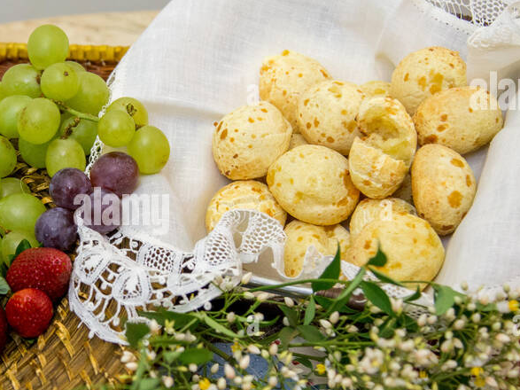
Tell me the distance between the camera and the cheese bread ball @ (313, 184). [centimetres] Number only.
69.8
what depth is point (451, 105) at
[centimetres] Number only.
71.4
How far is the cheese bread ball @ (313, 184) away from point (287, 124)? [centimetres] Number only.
5.1
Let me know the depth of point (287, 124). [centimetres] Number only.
73.4
